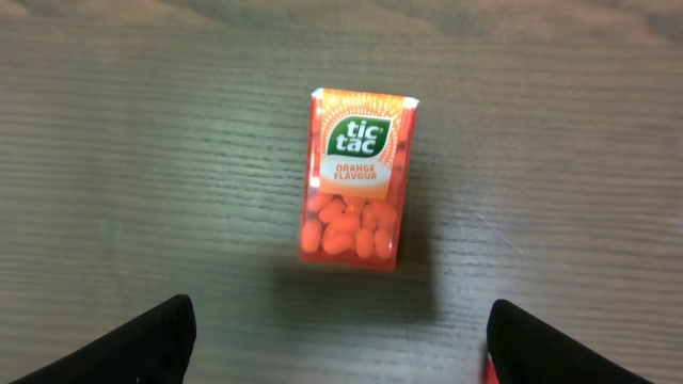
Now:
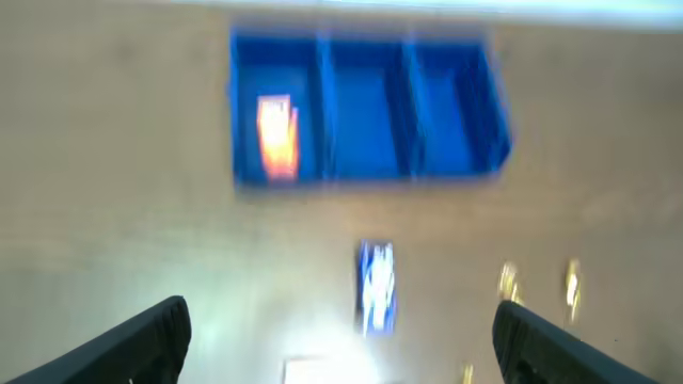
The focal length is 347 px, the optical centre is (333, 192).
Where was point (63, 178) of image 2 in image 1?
out of view
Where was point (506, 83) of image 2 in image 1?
out of view
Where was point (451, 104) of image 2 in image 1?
out of view
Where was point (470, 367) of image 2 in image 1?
out of view
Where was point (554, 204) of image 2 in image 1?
out of view
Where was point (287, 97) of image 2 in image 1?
out of view
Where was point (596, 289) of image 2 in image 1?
out of view
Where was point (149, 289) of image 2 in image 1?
[179, 126]
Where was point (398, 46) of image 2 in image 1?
out of view
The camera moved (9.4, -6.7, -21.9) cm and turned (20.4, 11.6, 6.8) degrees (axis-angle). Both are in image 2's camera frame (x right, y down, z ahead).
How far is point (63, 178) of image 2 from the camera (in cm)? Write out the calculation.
Same point in image 1: out of view, so can't triangulate
Depth by eye ~ 35.7 cm
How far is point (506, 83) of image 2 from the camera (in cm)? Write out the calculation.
Same point in image 1: out of view, so can't triangulate
Depth by eye ~ 49.4 cm
